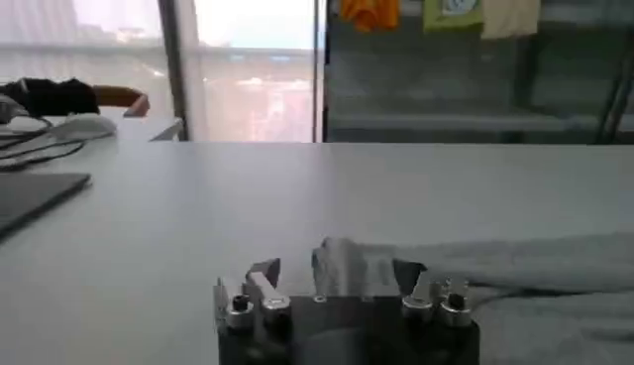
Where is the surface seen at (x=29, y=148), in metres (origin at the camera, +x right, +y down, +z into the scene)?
(-0.476, -0.063, 0.535)

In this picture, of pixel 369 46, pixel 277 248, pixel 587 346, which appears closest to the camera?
pixel 587 346

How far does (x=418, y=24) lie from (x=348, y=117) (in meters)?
0.373

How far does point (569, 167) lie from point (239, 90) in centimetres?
145.8

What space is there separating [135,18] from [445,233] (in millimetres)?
1773

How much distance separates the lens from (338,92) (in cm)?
145.4

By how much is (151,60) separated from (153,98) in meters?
0.187

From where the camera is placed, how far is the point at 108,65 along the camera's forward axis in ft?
5.262

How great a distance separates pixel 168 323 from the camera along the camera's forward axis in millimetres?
208

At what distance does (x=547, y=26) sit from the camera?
109.0cm

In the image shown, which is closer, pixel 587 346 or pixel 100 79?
pixel 587 346

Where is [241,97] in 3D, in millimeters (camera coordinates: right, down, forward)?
(-391, -452, 1663)

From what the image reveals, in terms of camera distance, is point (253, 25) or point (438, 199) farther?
point (253, 25)

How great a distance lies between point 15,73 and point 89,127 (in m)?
1.510

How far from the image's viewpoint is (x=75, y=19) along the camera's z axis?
1.521m

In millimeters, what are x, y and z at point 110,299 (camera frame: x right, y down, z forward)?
(-145, 78, 226)

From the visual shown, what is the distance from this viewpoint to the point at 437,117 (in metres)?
1.163

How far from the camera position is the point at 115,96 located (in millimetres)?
1495

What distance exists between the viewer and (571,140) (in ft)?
3.989

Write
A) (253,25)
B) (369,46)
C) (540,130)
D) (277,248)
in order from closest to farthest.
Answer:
(277,248), (540,130), (369,46), (253,25)

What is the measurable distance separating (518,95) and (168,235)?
1650 mm

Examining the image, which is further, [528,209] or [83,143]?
[83,143]

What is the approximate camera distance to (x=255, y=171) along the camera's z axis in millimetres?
465
